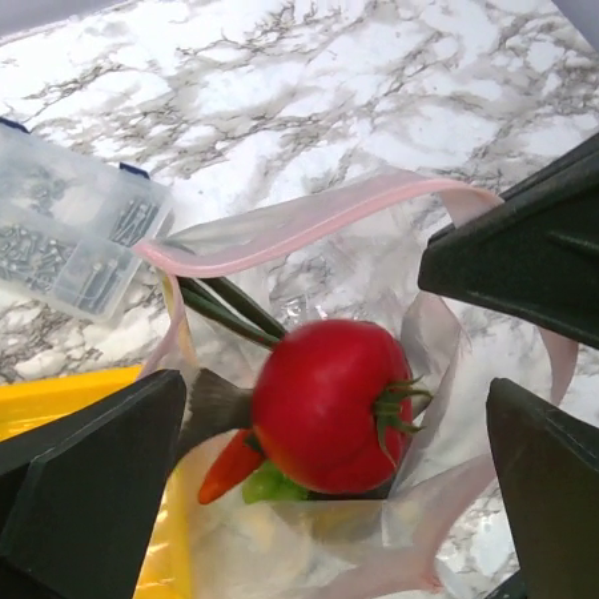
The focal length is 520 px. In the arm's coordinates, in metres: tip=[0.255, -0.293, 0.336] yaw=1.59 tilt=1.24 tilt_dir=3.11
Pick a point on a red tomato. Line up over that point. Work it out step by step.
Red tomato: pixel (326, 373)
Where the gripper would land: (313, 426)
Error right in the picture ≈ 0.003 m
Error up in the picture ≈ 0.020 m
Picture right, in the arm's axes = (cos(yaw), sin(yaw)) = (cos(1.59), sin(1.59)) = (-0.019, 1.000)
Picture up, in the arm's axes = (-sin(yaw), cos(yaw)) = (-1.000, -0.019)
Move = error right × picture right + error up × picture up = 0.003 × (-0.019, 1.000) + 0.020 × (-1.000, -0.019) = (-0.020, 0.003) m
Goal = tip + move = (0.255, -0.293) + (-0.020, 0.003) = (0.235, -0.290) m
Length of the move = √((-0.020)² + 0.003²) = 0.02022 m
Lined up before moving (within 0.02 m)? 0.02022 ≥ 0.02, so no
